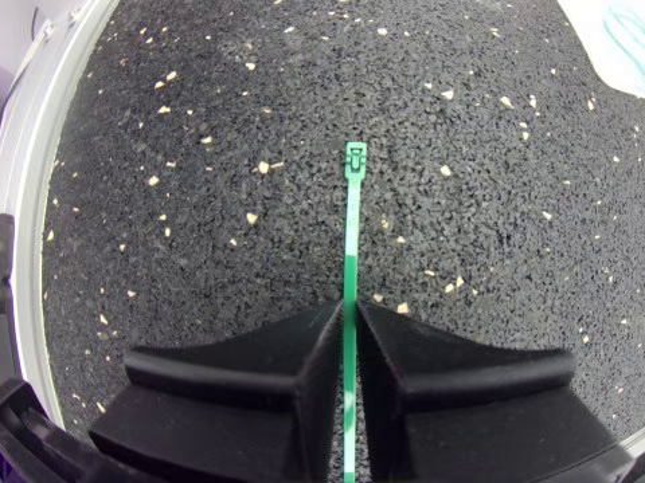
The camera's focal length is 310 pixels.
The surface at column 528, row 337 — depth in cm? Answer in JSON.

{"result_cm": 10.8}

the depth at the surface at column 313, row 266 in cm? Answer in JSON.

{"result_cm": 11.9}

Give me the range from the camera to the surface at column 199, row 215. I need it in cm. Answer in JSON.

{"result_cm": 12.6}

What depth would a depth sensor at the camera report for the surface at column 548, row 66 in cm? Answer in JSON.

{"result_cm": 11.9}

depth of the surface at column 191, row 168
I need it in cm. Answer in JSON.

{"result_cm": 12.8}

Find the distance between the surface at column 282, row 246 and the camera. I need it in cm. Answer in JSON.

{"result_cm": 12.1}

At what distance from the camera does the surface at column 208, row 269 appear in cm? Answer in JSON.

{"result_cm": 12.3}

